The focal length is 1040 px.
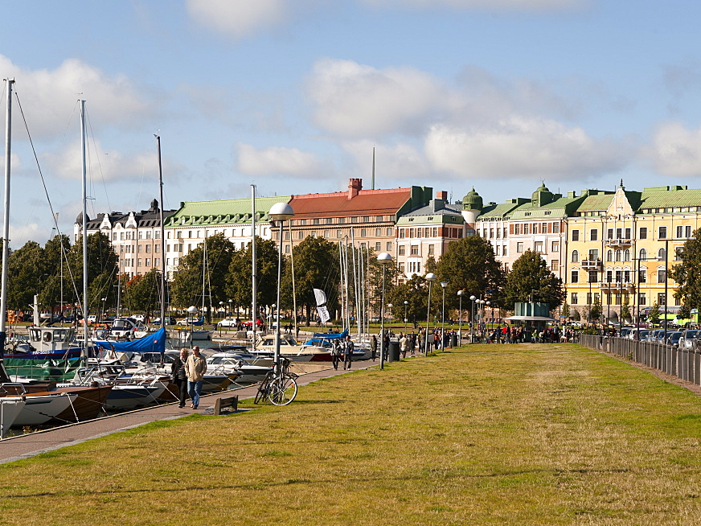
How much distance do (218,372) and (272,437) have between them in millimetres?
24459

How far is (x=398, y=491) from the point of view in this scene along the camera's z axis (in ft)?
47.8

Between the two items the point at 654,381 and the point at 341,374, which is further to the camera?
the point at 341,374

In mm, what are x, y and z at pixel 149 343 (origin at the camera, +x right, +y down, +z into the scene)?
(-9482, 3807, 49072)

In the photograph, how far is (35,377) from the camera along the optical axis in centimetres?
4335

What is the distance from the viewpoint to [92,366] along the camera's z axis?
158ft

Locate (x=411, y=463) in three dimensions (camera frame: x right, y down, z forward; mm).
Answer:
(993, 3281, 16967)

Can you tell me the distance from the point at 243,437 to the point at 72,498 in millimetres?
6707

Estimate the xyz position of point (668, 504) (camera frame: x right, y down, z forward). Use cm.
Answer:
(405, 308, 1315)

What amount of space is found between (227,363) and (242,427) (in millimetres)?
25925

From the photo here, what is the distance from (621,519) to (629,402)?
15046 millimetres

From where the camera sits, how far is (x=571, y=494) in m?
13.9

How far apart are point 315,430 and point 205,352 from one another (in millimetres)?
36457

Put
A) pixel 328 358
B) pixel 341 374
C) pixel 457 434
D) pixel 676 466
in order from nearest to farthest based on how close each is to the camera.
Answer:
pixel 676 466
pixel 457 434
pixel 341 374
pixel 328 358

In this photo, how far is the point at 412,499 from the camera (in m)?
13.9

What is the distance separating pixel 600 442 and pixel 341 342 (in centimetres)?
4792

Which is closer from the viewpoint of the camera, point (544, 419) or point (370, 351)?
point (544, 419)

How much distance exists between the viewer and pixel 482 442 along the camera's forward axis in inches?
759

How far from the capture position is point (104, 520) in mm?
12856

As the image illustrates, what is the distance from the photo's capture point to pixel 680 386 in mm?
31859

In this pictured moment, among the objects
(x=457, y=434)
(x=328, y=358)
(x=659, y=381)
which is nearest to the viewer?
(x=457, y=434)

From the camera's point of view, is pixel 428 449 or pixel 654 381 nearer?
pixel 428 449

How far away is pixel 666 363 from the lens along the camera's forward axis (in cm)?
4023
